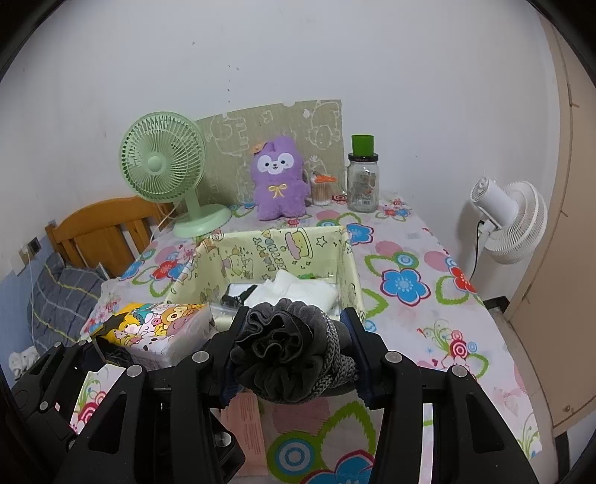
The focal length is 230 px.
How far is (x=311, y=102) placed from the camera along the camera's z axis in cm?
51.4

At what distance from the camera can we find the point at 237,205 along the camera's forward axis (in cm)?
66.7

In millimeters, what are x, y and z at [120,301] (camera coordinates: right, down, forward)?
(-353, 94, 353)

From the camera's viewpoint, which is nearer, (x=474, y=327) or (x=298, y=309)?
(x=298, y=309)

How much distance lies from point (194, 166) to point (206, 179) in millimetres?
220

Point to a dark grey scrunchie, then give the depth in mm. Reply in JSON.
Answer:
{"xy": [287, 346], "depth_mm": 69}

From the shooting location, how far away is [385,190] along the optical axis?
25.37 inches

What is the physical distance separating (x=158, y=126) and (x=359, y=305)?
0.484m

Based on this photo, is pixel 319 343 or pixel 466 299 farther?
pixel 466 299

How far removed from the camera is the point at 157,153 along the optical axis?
0.374 meters

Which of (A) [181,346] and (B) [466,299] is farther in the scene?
(B) [466,299]

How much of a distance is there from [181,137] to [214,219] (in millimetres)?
236

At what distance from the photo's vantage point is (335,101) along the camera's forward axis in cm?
50.8

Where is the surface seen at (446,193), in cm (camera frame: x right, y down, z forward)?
(50.3, -20.6, 63.2)

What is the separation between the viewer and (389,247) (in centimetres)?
40.8

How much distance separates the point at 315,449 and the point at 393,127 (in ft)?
2.334

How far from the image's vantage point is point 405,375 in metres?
0.063

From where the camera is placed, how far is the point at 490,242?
525mm

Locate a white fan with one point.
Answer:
[510,220]
